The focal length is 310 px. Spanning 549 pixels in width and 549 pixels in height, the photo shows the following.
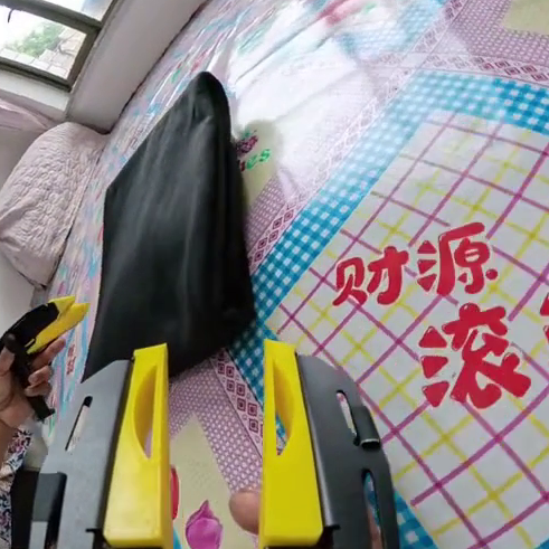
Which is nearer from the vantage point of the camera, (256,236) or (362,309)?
(362,309)

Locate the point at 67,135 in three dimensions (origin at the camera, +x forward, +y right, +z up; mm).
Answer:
(1642, -1205, 942)

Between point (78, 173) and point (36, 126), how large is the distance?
52.2 cm

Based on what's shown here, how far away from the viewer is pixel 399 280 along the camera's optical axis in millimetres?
159

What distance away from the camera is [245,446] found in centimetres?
18.3

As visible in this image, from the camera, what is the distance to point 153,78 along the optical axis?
1230 millimetres

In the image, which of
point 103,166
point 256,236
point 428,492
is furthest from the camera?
point 103,166

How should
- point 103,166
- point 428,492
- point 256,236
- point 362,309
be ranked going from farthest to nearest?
1. point 103,166
2. point 256,236
3. point 362,309
4. point 428,492

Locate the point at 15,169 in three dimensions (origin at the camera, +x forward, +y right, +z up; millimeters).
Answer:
(1495, -1504, 755)

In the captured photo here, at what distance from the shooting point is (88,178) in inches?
67.18

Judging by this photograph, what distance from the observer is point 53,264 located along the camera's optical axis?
5.105ft

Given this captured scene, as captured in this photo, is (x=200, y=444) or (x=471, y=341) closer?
(x=471, y=341)

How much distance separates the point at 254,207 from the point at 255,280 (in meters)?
0.072

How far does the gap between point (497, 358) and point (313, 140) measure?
0.673 feet

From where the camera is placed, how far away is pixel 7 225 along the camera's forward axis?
1423mm

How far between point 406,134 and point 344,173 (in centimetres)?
4.9

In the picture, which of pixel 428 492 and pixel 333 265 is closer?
pixel 428 492

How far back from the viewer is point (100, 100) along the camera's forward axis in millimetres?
1666

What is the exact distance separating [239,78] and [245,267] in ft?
1.137

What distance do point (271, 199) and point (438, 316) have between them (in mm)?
167

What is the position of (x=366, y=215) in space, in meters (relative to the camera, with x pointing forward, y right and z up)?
(0.189, 0.055, 0.036)

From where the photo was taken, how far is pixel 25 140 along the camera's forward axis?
5.778 ft

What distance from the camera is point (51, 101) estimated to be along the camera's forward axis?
5.270 feet
